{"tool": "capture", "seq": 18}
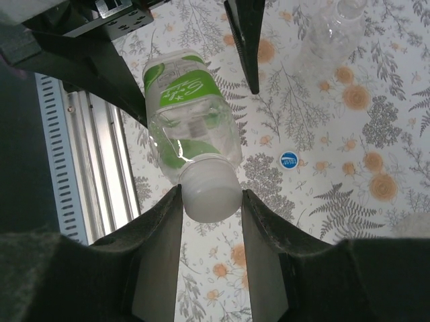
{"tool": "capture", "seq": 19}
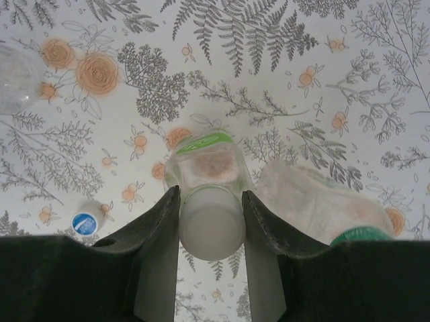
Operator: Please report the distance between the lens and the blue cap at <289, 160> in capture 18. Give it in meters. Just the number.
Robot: 0.399
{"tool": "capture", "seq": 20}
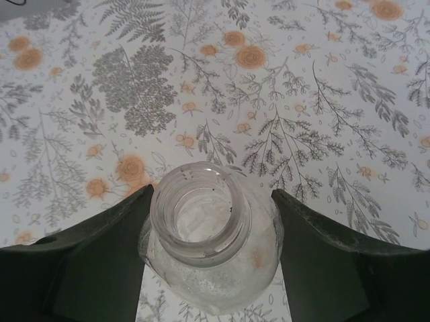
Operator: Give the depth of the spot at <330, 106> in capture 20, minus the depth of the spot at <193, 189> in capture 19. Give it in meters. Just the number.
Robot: 0.150
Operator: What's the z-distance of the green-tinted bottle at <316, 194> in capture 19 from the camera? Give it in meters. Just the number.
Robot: 0.170
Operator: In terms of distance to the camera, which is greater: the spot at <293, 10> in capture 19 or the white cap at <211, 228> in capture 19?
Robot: spot at <293, 10> in capture 19
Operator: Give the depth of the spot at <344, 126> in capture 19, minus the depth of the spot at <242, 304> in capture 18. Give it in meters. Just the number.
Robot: -0.104
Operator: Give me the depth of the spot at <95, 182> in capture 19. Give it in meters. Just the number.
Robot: 0.282
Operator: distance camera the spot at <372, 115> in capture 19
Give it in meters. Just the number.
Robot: 0.282
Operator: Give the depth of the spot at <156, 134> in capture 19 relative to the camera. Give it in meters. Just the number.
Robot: 0.276
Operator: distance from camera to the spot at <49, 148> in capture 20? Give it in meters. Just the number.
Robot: 0.298
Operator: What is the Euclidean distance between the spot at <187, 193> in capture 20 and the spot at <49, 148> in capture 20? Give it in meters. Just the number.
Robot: 0.249
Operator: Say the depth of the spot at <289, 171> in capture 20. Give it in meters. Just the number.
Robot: 0.266
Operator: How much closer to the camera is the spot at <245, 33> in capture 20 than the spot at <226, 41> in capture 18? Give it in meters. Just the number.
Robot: 0.092
